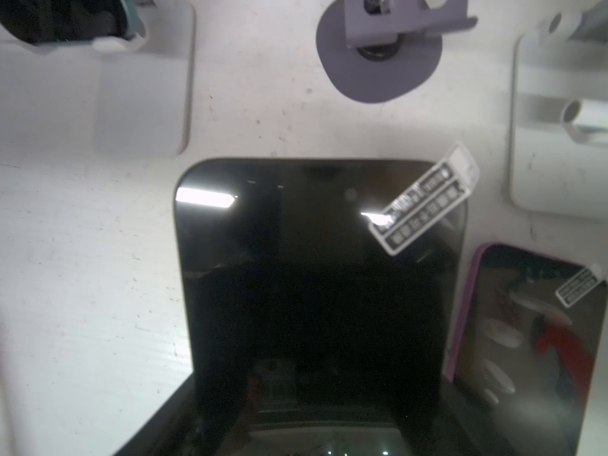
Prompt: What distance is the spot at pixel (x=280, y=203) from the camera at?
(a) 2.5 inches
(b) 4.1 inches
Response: a

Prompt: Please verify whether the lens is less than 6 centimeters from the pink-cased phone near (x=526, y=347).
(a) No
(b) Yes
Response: a

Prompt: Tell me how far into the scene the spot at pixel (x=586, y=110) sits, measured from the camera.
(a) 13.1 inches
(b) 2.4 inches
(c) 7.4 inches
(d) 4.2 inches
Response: d

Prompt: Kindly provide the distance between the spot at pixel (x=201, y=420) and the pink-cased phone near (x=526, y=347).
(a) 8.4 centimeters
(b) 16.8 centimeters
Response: b

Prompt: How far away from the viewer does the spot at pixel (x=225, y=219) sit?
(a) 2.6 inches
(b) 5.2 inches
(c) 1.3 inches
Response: a

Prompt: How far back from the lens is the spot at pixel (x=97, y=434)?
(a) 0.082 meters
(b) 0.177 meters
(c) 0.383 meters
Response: b

